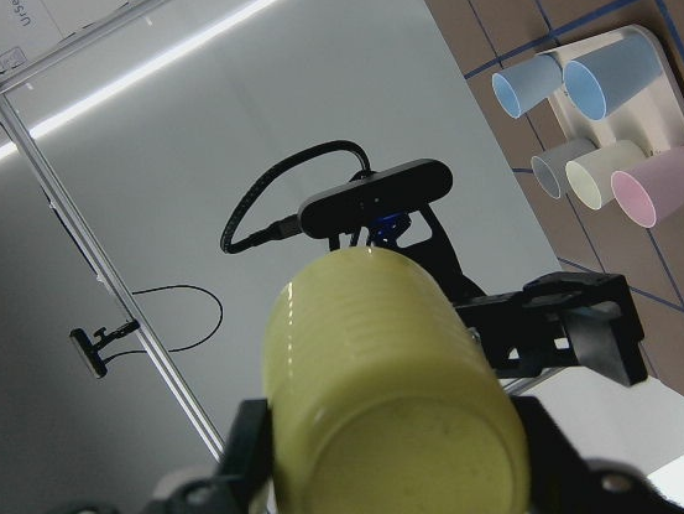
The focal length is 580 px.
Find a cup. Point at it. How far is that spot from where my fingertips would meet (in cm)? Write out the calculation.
Where the fingertips would meet: at (388, 424), depth ≈ 16.0 cm
Cup: at (609, 74), depth ≈ 61.9 cm
Forward = object depth - fingertip depth = 61.9 - 16.0 = 45.9 cm
Right of the fingertips ≈ 27.1 cm
Down from the fingertips ≈ -21.0 cm
Total distance = √(forward² + right² + down²) = √(45.9² + 27.1² + (-21.0)²) = 57.3 cm
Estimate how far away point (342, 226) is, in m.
0.317
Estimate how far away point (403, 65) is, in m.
2.347
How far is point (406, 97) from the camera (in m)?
2.368
